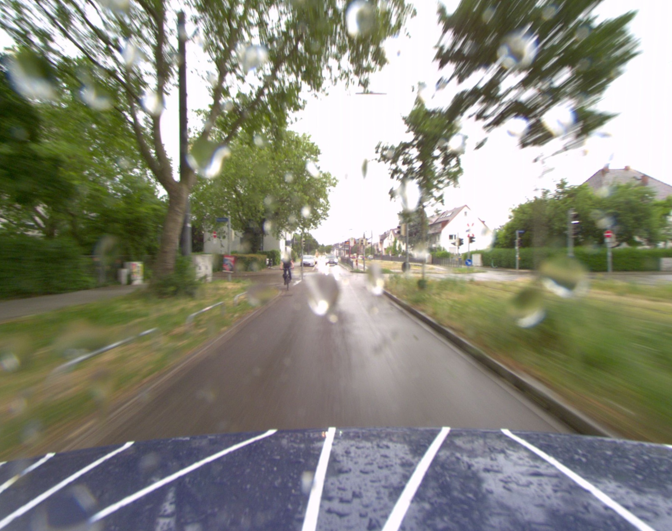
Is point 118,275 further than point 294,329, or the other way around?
point 118,275

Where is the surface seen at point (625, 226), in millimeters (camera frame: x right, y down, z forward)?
(24169, -3241, 28372)

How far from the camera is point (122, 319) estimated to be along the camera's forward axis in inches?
317

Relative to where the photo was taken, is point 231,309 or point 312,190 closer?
point 231,309

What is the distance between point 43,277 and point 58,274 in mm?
452

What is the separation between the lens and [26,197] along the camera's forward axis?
9.85m

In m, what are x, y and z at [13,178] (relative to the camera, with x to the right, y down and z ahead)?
(-9.08, -2.46, 9.35)

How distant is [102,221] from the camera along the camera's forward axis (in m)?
15.0

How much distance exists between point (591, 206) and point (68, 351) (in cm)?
3512

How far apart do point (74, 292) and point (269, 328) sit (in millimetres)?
8889

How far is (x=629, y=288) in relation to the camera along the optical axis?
1244 centimetres

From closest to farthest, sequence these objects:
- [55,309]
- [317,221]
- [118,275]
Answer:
[55,309] < [118,275] < [317,221]

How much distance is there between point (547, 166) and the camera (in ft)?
16.4

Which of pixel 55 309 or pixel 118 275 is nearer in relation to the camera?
pixel 55 309

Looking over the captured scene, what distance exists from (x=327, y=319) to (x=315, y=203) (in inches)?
941

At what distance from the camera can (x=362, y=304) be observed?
11153 millimetres

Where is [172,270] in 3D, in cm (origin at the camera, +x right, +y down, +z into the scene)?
(-561, 16, 1148)

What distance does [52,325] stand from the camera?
7056mm

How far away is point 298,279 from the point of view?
2287 cm

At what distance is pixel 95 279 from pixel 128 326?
780cm

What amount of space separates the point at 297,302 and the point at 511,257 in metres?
30.8

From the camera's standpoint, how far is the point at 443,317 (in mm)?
7480

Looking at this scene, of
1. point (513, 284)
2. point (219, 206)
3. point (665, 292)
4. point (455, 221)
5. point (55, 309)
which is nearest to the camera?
point (55, 309)
